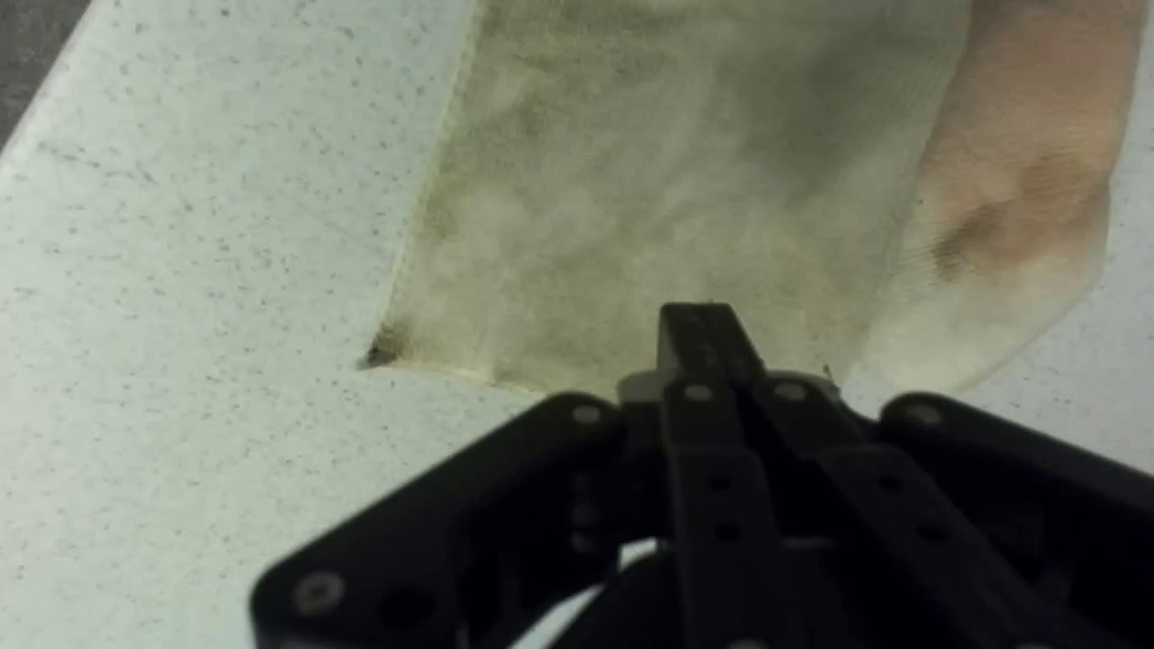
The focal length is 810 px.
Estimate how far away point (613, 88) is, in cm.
21.4
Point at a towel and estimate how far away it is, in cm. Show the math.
Position in the image: (640, 165)
Endpoints: (448, 123), (1125, 126)
Span in the image = √((1125 - 448)² + (126 - 123)²) = 677 px
Physical span ≈ 19.7 cm
Distance = focal length · physical span / span in the image = 810 · 19.7 / 677 = 23.6 cm
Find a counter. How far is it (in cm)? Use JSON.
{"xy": [199, 219], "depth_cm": 22.1}
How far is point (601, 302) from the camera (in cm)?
25.4
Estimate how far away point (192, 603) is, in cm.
31.2
